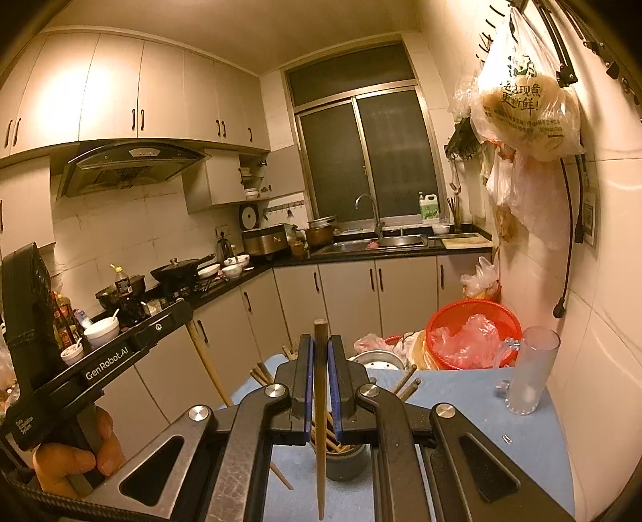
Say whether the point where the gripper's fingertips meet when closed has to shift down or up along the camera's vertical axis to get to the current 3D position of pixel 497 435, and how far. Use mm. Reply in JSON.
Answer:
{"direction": "down", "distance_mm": 235}

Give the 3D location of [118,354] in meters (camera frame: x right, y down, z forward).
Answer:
(-0.110, 0.043, 0.099)

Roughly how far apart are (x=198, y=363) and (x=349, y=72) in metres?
2.48

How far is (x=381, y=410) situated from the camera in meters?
0.07

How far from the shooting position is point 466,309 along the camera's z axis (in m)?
0.79

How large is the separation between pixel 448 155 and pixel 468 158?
270mm

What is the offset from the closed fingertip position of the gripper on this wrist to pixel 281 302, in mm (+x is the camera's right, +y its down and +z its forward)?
(-262, 146, 1692)

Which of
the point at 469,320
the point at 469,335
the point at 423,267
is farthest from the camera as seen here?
the point at 423,267

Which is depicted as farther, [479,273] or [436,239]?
[436,239]

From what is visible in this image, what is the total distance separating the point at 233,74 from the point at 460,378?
2446 mm

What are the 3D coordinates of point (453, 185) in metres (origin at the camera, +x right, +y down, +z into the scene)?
(0.970, -0.652, 1.464)

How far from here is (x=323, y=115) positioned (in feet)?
6.04

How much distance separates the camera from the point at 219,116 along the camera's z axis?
141.7 cm

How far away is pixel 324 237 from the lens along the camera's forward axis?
6.350 feet

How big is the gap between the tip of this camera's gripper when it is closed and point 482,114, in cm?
55.9

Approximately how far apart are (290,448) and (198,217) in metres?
1.83

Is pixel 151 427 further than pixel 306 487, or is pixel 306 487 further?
pixel 151 427

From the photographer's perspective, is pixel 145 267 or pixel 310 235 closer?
pixel 145 267

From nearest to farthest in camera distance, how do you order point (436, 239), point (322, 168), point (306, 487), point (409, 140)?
point (306, 487) < point (436, 239) < point (409, 140) < point (322, 168)

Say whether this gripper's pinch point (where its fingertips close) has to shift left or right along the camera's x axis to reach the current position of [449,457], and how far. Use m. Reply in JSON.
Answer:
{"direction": "right", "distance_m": 0.035}

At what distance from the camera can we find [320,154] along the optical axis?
198.3 centimetres

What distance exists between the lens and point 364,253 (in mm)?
1464

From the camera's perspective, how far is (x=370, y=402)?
7.5 cm

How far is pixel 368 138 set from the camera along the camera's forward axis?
1.78 meters

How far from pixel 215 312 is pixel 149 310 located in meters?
0.37

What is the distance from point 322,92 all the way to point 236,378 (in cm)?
238.6

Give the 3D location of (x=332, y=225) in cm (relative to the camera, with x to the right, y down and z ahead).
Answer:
(13.5, -43.0, 198.6)
